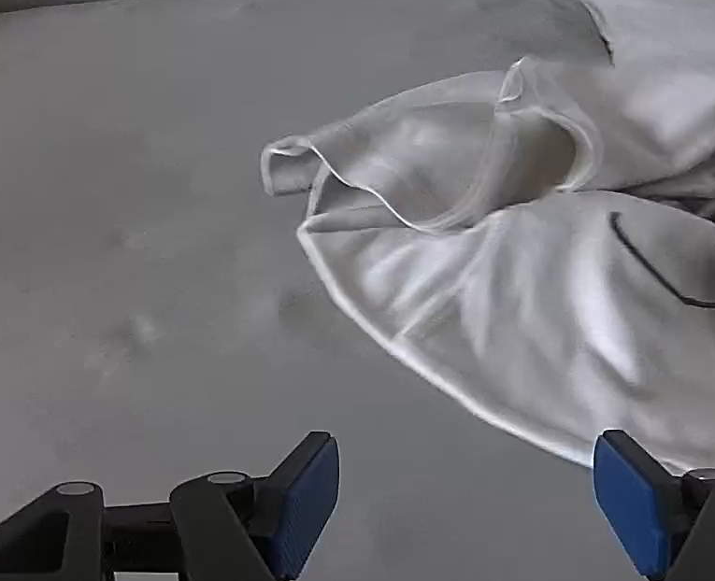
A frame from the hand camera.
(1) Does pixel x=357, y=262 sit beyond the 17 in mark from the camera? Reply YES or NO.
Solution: NO
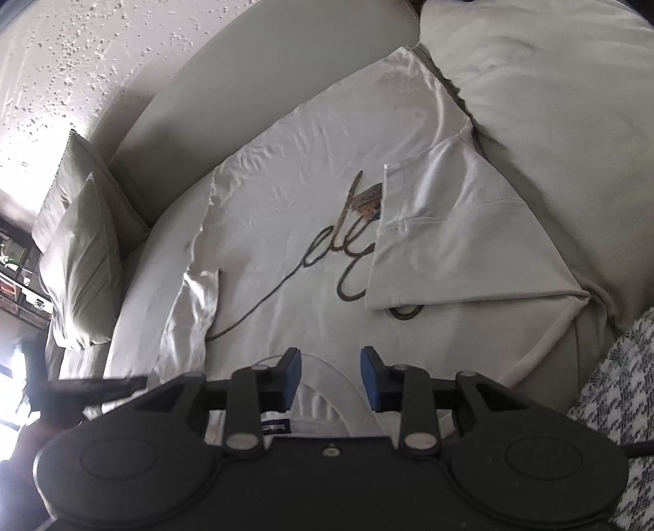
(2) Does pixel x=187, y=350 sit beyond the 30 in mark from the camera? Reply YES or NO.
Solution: NO
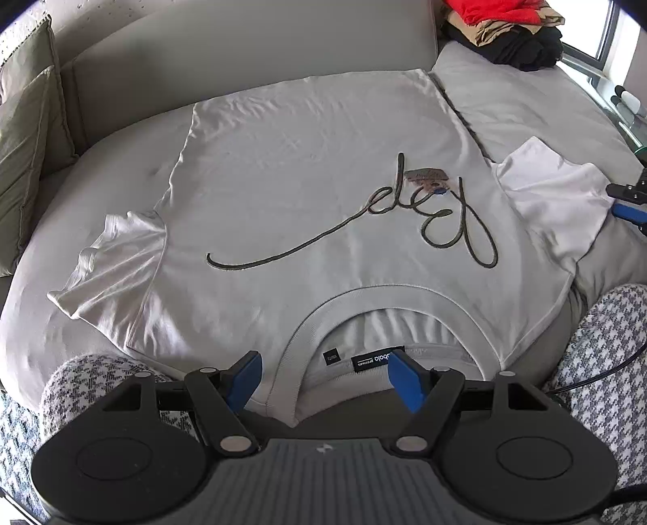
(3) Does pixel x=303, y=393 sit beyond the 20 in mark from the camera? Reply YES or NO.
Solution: NO
